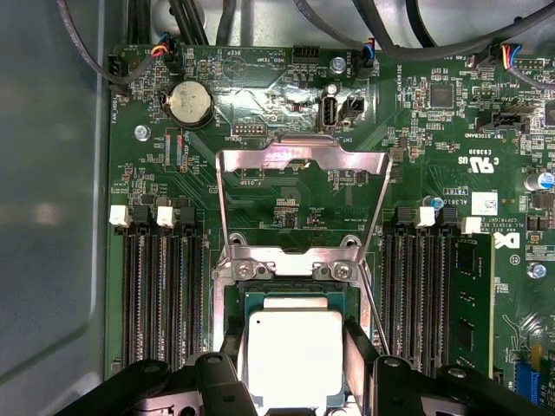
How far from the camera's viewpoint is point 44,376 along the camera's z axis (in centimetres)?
12.5

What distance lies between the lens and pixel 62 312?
0.445ft

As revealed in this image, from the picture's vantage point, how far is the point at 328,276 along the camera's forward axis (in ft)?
0.541

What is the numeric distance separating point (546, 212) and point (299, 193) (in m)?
0.125

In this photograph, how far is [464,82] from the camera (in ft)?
0.559

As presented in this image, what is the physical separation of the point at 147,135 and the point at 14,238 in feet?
0.253

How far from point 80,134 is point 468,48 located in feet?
0.596

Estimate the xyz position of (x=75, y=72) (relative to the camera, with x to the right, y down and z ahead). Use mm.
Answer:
(-83, -59, 142)

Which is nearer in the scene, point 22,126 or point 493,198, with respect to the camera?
point 22,126

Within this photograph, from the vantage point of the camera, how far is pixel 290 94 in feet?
0.554

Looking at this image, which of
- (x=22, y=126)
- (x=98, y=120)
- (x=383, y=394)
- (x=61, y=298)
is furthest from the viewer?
(x=98, y=120)

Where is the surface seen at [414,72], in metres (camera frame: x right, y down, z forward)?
(0.069, -0.071, 0.170)

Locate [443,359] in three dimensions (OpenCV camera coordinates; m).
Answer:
(0.081, 0.070, 0.165)

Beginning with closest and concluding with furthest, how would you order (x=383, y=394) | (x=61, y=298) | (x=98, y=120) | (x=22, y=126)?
(x=383, y=394) < (x=22, y=126) < (x=61, y=298) < (x=98, y=120)

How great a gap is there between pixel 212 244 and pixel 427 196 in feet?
0.355

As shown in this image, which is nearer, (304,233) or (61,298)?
(61,298)

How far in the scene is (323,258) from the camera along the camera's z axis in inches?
6.32

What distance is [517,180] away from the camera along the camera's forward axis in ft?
0.559

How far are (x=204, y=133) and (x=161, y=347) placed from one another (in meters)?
0.106

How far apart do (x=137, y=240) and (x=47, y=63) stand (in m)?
0.080

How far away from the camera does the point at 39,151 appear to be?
121mm

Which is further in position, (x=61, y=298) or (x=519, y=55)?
(x=519, y=55)

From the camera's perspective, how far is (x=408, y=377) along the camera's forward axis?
98mm
